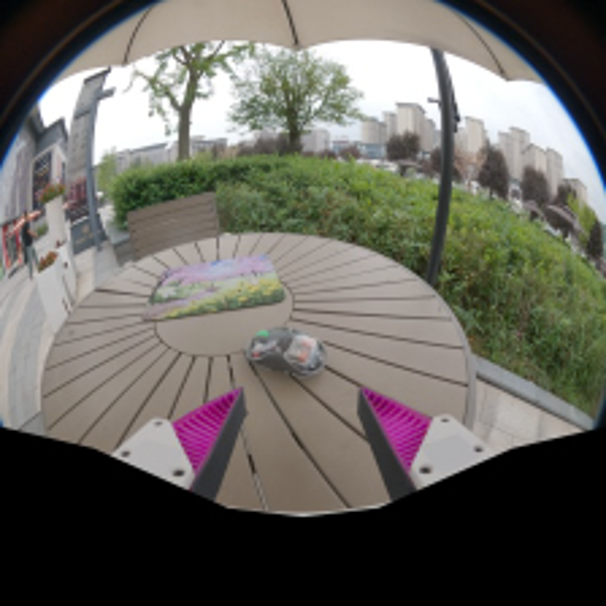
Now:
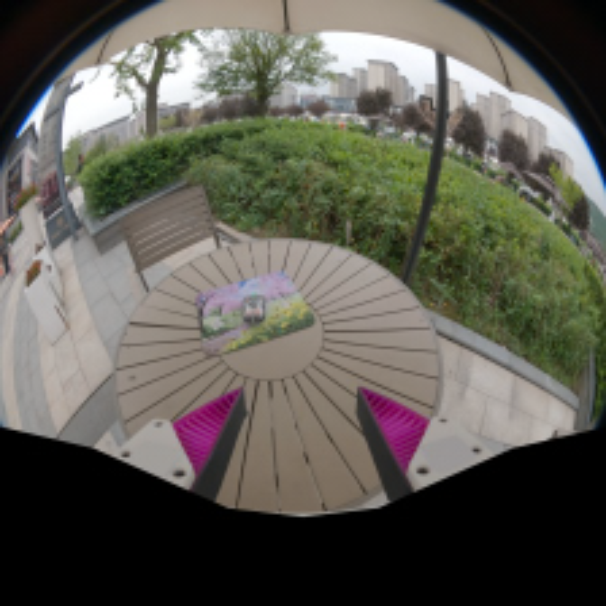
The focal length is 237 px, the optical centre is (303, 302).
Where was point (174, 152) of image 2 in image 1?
[202, 177]
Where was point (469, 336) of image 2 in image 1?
[496, 372]
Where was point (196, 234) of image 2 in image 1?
[200, 239]
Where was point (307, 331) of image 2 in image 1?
[270, 307]
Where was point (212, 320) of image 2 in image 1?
[166, 290]
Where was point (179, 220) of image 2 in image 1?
[185, 223]
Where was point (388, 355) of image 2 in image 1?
[384, 346]
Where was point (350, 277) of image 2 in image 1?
[345, 264]
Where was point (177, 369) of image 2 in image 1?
[109, 329]
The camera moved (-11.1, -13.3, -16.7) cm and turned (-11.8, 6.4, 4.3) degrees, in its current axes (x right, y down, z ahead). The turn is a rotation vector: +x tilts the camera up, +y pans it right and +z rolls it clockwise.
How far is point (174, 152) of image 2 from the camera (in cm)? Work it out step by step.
Same point in image 1: (202, 177)
Lens distortion: too large to triangulate
Depth by eye: about 265.3 cm
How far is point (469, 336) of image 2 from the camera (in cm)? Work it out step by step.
Same point in image 1: (496, 372)
Lens distortion: too large to triangulate
Depth by eye: about 148.4 cm
